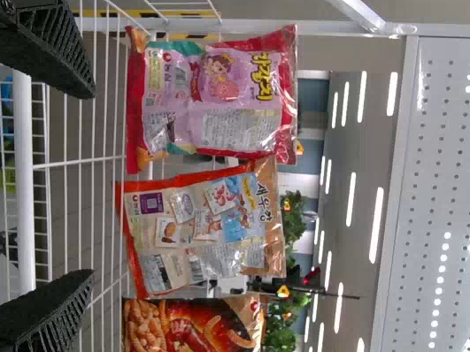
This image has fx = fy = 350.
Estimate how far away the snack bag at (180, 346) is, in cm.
48.0
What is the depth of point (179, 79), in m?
0.417
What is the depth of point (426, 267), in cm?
47.8
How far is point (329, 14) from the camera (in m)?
1.388
